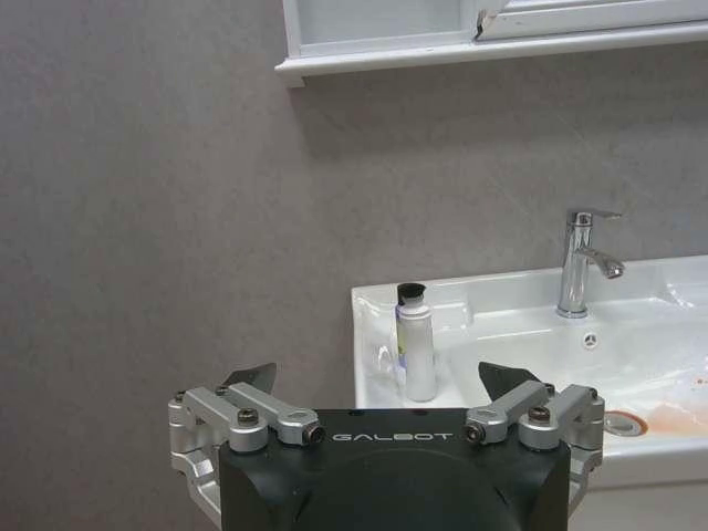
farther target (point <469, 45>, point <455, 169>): Point <455, 169>
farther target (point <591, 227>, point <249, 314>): Point <249, 314>
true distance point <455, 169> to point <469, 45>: 213 mm
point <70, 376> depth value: 872 mm
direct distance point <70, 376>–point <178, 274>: 320 mm
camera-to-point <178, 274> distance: 825 mm
